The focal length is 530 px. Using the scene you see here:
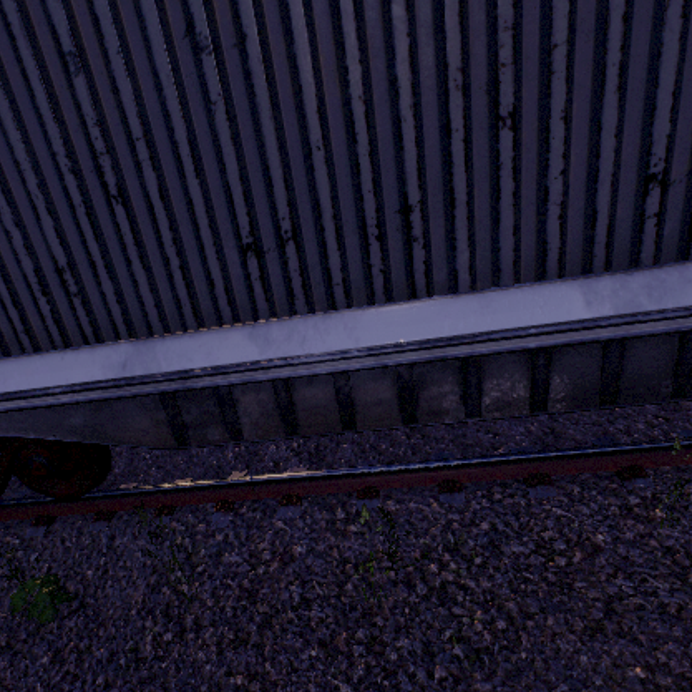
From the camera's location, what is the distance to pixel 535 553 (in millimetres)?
3758

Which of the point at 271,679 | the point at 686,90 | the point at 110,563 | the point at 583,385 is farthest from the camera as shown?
the point at 110,563

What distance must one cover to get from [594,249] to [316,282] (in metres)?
1.80

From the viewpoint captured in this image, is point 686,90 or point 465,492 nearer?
point 686,90

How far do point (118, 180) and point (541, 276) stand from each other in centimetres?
289

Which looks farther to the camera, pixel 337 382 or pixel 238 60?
pixel 337 382

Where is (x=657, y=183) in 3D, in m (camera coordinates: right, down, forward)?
(1.83, -0.93, 3.51)

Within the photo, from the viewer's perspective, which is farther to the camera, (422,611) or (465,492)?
(465,492)

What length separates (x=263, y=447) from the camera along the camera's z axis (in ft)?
18.4

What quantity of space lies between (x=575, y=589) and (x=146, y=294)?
11.8 feet

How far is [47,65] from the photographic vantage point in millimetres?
3433

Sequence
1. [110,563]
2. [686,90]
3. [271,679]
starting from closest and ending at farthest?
1. [271,679]
2. [686,90]
3. [110,563]

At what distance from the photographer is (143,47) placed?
3.38 m

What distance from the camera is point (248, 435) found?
417 cm

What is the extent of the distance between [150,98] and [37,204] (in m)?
1.10

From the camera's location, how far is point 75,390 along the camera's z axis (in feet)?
12.9

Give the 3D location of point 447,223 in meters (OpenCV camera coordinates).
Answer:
(0.64, -0.76, 3.65)

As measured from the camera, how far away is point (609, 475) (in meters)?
4.38

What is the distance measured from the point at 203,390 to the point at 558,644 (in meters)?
2.93

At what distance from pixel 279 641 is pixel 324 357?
1.94 meters

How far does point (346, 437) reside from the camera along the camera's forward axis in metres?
5.56

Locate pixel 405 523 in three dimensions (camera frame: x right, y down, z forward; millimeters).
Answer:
(471, 1436, 4150)

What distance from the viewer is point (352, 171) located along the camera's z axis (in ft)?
11.7
